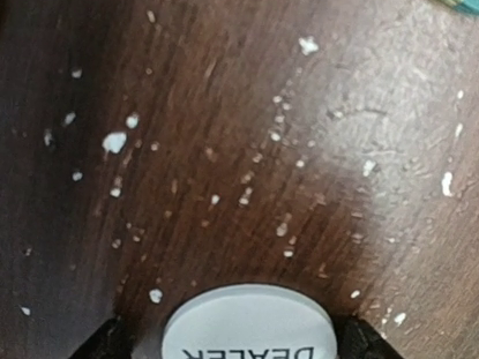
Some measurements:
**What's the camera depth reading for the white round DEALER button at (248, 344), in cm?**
around 9.1 centimetres

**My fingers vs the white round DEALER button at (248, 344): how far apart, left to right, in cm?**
0.3 centimetres right

